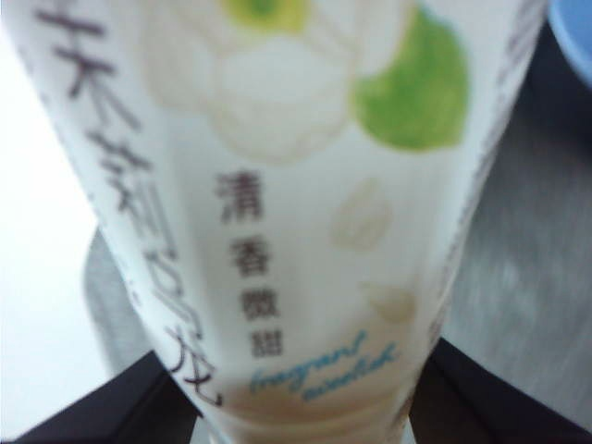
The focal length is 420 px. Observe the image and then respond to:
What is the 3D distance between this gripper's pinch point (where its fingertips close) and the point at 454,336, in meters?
0.17

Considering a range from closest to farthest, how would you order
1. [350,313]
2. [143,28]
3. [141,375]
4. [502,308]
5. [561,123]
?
[143,28] → [350,313] → [141,375] → [561,123] → [502,308]

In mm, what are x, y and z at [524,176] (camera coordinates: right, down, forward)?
(118, -25, 226)

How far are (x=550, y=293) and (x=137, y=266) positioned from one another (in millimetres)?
225

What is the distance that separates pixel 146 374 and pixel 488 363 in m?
0.22

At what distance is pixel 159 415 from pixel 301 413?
3.5 centimetres

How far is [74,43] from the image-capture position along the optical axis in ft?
0.14

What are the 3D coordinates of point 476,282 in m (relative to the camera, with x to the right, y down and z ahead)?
(0.100, 0.035, 0.243)

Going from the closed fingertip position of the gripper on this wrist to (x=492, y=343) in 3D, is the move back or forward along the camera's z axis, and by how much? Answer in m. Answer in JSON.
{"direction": "forward", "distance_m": 0.119}

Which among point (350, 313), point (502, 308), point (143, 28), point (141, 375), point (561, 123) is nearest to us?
point (143, 28)

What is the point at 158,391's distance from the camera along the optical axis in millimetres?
84

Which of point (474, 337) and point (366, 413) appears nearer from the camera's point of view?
point (366, 413)

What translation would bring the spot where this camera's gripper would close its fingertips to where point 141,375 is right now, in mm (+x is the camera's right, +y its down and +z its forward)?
(-34, 2, -36)

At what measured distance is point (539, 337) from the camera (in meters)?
0.23

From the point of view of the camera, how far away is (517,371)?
233mm

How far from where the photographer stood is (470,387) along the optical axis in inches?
3.15

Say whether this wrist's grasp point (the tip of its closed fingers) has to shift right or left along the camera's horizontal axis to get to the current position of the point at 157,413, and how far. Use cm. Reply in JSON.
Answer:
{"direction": "left", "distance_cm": 3.0}

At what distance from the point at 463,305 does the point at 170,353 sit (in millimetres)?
217

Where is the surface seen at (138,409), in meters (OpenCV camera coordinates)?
(-0.030, 0.034, 0.077)

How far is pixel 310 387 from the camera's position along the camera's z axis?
0.210ft

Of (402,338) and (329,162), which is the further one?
(402,338)

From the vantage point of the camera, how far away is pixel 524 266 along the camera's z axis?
0.746ft

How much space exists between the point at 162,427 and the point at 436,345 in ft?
0.20

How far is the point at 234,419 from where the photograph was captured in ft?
0.23

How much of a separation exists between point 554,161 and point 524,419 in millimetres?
185

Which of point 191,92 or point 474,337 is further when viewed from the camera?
point 474,337

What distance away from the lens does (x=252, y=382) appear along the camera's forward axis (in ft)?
0.21
